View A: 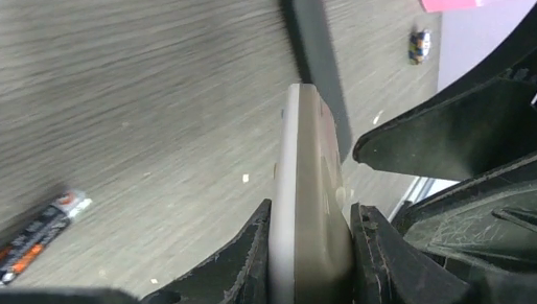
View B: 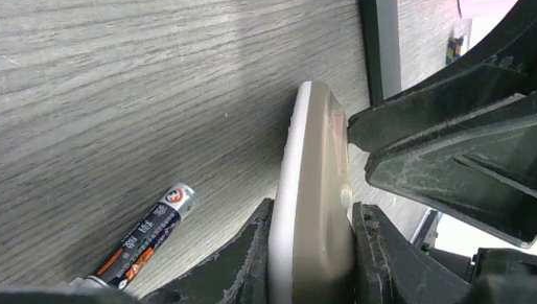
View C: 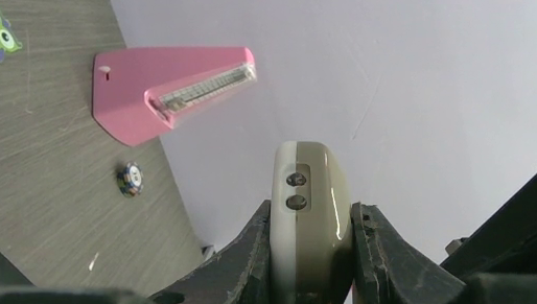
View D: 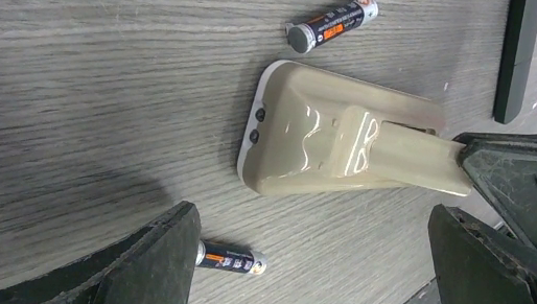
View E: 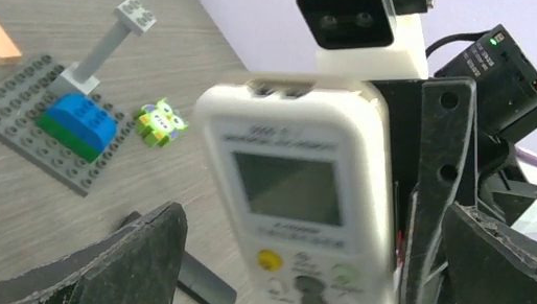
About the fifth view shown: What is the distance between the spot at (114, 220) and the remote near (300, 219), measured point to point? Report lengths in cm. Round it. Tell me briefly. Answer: Roughly 40 centimetres in a straight line.
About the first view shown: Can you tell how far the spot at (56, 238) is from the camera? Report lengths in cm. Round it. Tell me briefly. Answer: Roughly 18 centimetres from the viewpoint.
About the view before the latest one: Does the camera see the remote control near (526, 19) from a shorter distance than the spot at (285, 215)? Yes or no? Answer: no
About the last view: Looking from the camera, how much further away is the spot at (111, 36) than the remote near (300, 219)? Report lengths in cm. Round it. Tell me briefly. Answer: The spot at (111, 36) is 35 centimetres farther back.
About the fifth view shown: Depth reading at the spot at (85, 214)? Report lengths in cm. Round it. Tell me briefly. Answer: Around 47 centimetres.
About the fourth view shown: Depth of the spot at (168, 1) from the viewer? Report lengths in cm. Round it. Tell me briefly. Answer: 13 centimetres.
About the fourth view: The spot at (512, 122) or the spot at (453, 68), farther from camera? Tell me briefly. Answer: The spot at (512, 122) is the farther one.
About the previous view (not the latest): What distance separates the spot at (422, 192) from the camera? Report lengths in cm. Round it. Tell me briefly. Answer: The spot at (422, 192) sits about 31 centimetres away.
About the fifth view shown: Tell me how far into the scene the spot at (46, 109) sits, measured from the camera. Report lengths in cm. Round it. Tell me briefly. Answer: Maybe 49 centimetres.
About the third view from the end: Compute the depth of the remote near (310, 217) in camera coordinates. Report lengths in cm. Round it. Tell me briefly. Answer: I'd estimate 11 centimetres.
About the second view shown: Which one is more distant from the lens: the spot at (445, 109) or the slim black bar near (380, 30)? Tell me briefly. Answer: The more distant is the slim black bar near (380, 30).
